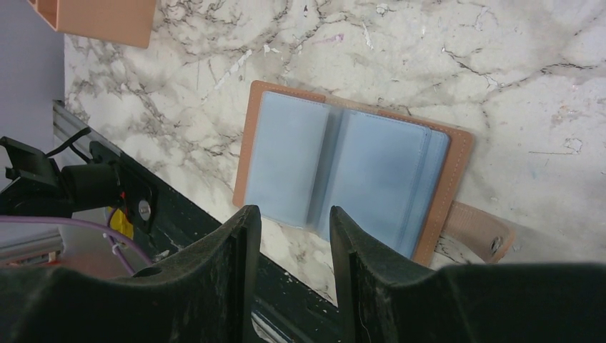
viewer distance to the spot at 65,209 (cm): 37.9
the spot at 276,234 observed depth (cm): 27.5
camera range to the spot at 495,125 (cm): 16.6
